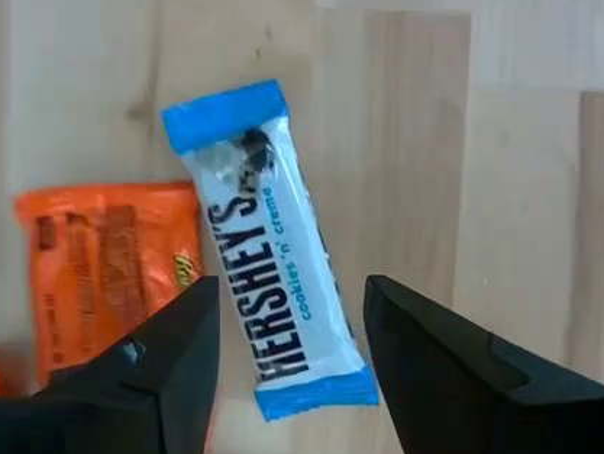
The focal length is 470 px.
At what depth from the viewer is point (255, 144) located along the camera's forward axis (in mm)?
128

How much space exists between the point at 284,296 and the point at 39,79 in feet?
0.314

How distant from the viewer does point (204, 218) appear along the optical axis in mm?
134

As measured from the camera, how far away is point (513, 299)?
0.451 feet

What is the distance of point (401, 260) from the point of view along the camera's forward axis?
5.37 inches

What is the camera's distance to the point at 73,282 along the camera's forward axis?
124 millimetres

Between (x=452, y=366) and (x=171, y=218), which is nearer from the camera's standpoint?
(x=452, y=366)

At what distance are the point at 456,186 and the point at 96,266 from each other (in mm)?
102

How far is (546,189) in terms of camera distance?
13.6cm

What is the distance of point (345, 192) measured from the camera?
0.135m

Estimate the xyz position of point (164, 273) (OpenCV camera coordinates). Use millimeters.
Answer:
(-38, 13, 129)

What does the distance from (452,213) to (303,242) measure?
43mm

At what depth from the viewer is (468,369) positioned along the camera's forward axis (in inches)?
2.71

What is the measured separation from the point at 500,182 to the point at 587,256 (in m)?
0.031

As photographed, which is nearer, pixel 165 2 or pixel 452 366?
pixel 452 366

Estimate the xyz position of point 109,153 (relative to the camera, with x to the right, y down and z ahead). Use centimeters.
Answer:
(-5.6, -2.2, 13.4)

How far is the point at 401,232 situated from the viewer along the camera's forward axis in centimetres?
13.6

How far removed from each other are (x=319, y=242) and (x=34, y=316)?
0.082m

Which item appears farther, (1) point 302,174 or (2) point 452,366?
(1) point 302,174

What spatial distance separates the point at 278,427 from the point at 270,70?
0.338 ft

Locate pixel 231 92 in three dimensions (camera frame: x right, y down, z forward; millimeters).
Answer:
(-20, -37, 129)
